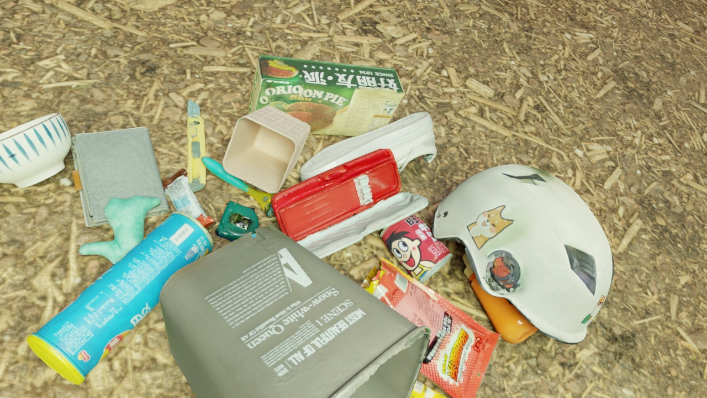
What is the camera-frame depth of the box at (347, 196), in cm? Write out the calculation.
Edges: (280, 229), (399, 172)
True size parallel to the image plane ≈ 18.6 cm
Size in pixels = √((399 − 280)² + (229 − 172)²) = 132 px
Focal length ≈ 510 px
Distance from the camera = focal length × true size / size in pixels = 510 × 18.6 / 132 = 71.9 cm
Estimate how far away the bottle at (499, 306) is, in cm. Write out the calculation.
Edges: (462, 256), (535, 332)
True size parallel to the image plane ≈ 15.7 cm
Size in pixels = √((535 − 462)² + (332 − 256)²) = 105 px
Distance from the camera = focal length × true size / size in pixels = 510 × 15.7 / 105 = 76.3 cm
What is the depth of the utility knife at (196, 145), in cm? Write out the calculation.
Edges: (196, 103), (196, 191)
True size parallel to the image plane ≈ 13.4 cm
Size in pixels = 191 − 103 = 88 px
Distance from the camera = focal length × true size / size in pixels = 510 × 13.4 / 88 = 77.7 cm
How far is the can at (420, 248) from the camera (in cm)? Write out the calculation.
Edges: (394, 223), (437, 271)
True size parallel to the image plane ≈ 9.6 cm
Size in pixels = √((437 − 394)² + (271 − 223)²) = 64 px
Distance from the camera = focal length × true size / size in pixels = 510 × 9.6 / 64 = 76.5 cm
